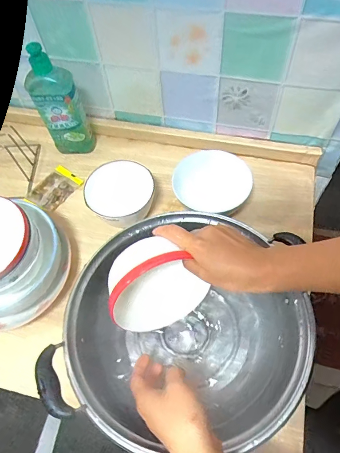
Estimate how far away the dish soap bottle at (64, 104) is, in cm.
59.9
